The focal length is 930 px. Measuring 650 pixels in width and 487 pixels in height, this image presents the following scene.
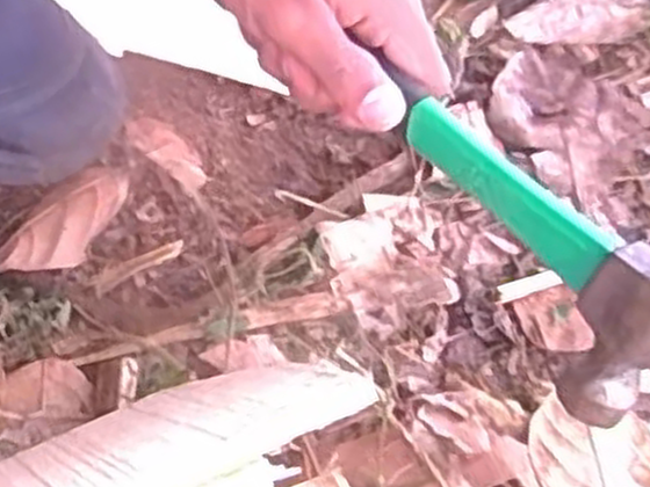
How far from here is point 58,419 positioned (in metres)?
0.374

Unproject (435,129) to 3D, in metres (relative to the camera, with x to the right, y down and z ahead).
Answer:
(0.039, -0.043, 0.373)

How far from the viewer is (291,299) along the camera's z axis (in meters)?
0.414

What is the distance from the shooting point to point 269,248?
42.4 cm

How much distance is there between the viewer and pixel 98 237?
42.9cm

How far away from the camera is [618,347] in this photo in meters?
0.334

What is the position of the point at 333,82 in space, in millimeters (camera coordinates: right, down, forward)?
(0, -63, 374)

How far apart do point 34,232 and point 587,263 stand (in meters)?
0.233

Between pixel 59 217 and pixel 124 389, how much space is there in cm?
9.3

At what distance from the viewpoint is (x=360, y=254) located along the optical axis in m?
0.433

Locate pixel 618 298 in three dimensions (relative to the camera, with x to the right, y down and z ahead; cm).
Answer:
(9.1, 1.8, 33.0)

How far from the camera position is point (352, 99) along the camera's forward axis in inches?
14.70

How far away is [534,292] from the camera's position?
1.430ft

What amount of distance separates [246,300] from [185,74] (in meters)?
0.155

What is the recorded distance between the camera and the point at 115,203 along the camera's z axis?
44.0 centimetres
